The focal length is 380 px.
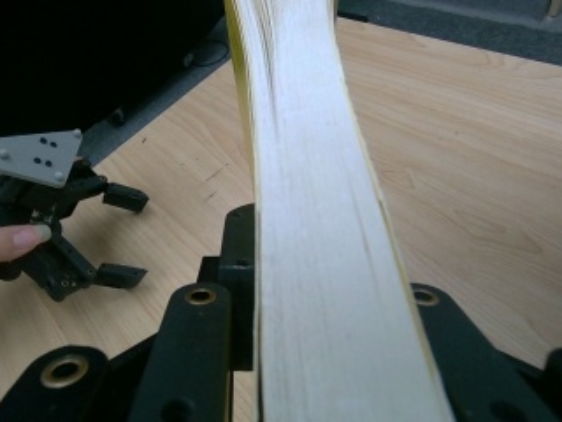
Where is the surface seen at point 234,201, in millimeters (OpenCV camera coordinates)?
(-45, -9, 363)

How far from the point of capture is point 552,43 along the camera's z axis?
1.206 metres

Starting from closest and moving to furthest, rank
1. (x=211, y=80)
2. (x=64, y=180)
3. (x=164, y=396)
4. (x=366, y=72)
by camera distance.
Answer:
(x=164, y=396) < (x=64, y=180) < (x=366, y=72) < (x=211, y=80)

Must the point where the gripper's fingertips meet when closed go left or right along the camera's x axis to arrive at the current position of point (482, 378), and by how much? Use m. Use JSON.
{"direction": "right", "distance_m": 0.029}

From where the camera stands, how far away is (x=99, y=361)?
0.199ft

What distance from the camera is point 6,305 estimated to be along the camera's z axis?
0.355 metres

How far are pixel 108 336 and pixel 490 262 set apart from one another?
30.1cm

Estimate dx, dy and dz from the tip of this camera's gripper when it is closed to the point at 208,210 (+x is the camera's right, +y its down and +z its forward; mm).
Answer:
(-72, -7, 252)

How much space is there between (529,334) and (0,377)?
1.329 feet

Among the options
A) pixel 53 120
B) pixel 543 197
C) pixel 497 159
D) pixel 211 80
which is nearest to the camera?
pixel 543 197

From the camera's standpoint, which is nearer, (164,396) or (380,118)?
(164,396)

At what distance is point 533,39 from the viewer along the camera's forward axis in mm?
1237

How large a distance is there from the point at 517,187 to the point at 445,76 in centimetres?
14.8

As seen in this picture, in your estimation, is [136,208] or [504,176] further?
[136,208]

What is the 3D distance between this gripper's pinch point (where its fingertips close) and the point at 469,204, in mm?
240

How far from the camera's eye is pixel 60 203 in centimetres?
30.8

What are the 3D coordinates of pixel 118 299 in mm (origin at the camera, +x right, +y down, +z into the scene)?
(-145, 79, 329)

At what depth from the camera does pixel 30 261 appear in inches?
10.93

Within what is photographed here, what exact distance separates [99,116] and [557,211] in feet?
4.755

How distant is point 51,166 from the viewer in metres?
0.265

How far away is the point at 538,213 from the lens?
288mm

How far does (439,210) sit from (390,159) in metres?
0.067

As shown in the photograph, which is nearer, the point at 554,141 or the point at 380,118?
the point at 554,141

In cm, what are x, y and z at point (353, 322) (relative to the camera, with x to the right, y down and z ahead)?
(1.2, 1.8, 6.4)

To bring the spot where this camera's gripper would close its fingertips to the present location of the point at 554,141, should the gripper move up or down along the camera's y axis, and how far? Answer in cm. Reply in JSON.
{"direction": "up", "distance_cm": 6.2}

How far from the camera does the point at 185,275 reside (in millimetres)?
327

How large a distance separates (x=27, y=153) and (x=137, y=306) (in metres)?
0.149
